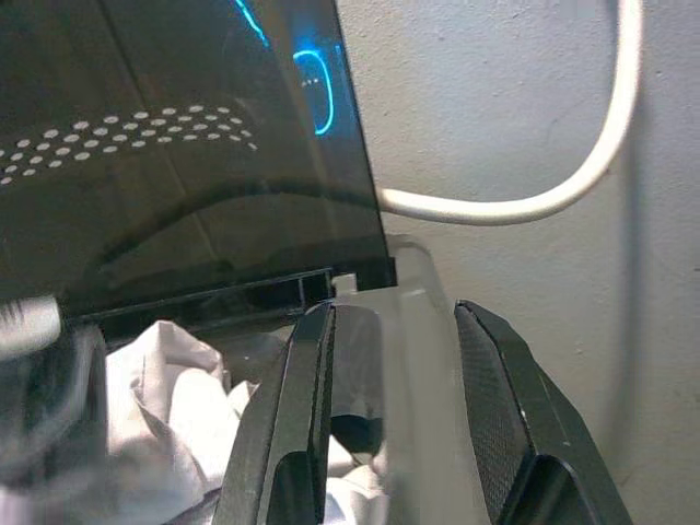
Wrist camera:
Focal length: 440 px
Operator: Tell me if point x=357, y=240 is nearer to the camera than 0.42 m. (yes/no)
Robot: Yes.
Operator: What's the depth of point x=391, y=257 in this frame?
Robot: About 0.333 m.
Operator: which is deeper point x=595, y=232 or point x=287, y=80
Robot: Point x=595, y=232.
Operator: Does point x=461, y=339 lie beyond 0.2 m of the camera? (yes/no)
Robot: No.
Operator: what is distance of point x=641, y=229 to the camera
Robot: About 0.516 m.
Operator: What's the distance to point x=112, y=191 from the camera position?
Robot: About 0.344 m.
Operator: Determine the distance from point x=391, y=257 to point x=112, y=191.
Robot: About 0.225 m.
